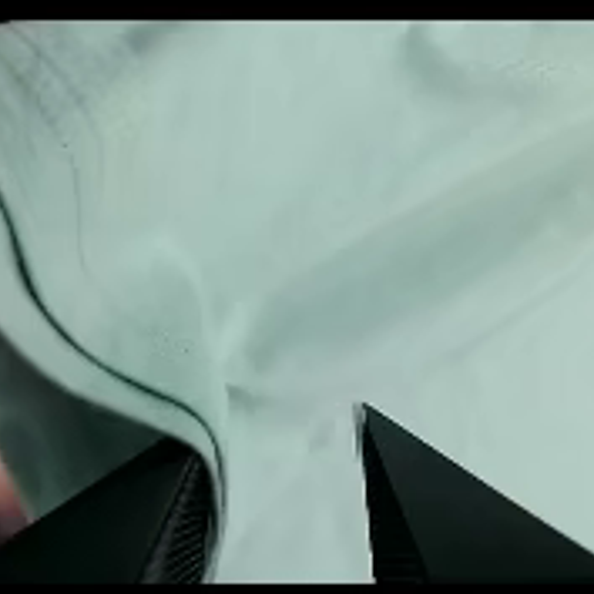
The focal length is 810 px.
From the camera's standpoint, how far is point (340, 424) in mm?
242

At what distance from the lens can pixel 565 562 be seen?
10.3cm

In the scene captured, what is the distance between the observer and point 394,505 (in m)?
0.134

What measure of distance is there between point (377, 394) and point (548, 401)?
0.099m

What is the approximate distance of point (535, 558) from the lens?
0.104m

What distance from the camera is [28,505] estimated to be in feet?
0.484

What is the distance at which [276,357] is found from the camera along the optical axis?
218 millimetres

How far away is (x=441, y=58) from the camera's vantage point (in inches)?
8.75

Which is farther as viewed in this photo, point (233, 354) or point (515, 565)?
point (233, 354)

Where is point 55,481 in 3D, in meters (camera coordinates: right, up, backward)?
(-0.045, -0.034, -0.149)

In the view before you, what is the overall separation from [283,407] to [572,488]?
18.3 cm

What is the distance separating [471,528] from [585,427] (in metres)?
0.248

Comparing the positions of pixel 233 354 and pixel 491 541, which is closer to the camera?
pixel 491 541

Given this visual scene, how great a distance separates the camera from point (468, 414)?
0.929 feet

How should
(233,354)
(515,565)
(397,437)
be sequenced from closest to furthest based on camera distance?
(515,565)
(397,437)
(233,354)

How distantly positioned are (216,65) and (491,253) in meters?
0.123

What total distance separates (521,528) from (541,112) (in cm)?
17.8

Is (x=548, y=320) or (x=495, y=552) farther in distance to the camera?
(x=548, y=320)

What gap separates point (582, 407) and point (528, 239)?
0.097 metres

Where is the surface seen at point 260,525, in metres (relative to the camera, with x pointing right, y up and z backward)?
(-0.011, -0.066, -0.233)

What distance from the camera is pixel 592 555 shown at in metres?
0.105

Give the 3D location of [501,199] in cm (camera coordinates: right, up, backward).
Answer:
(6.5, 3.1, -25.9)

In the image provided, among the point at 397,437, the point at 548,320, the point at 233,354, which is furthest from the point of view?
the point at 548,320
